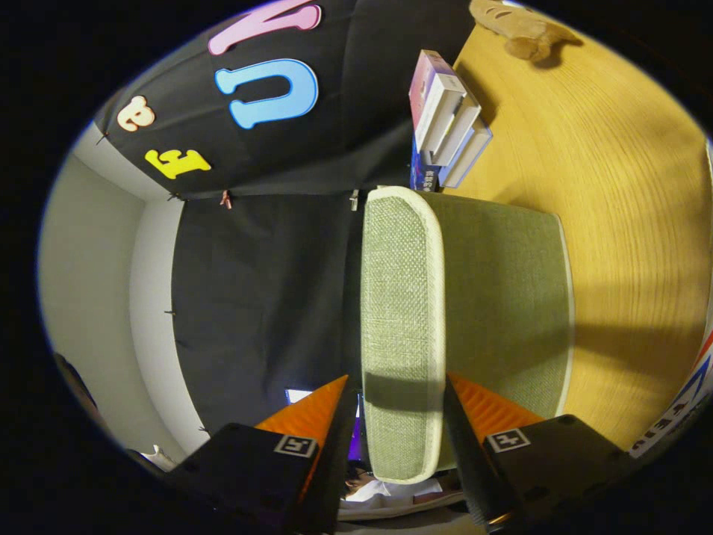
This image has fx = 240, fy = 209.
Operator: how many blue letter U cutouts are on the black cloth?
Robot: Just one
Operator: i need the depth for pixel (376, 330)
[m]
Robot: 0.136
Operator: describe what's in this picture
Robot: A fisheye view of a gripper with orange fingers at a green fabric box-like item on a wooden table, with books nearby and colorful letters on a black cloth backdrop.
Operator: What's the distance to the point at (401, 298) from the camera position in m?
Robot: 0.128
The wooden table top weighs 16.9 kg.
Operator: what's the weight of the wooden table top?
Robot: The wooden table top weighs 16.9 kg.
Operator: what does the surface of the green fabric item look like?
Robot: It has a coarse woven texture with pale trim along its edges.
